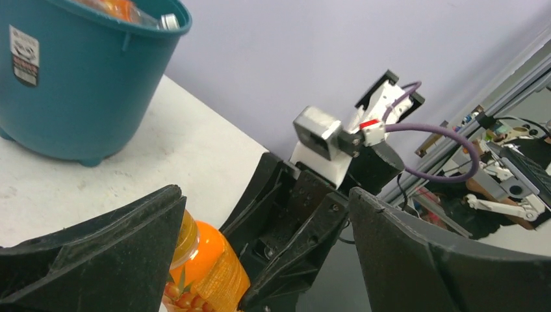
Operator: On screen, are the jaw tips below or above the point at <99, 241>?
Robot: above
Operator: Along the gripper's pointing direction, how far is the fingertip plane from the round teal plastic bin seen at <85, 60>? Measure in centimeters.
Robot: 21.2 centimeters
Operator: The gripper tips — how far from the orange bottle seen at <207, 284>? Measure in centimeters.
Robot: 8.6 centimeters
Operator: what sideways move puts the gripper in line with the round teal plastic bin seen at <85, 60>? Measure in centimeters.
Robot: left by 21.8 centimeters
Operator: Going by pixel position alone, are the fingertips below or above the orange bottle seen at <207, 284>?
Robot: above
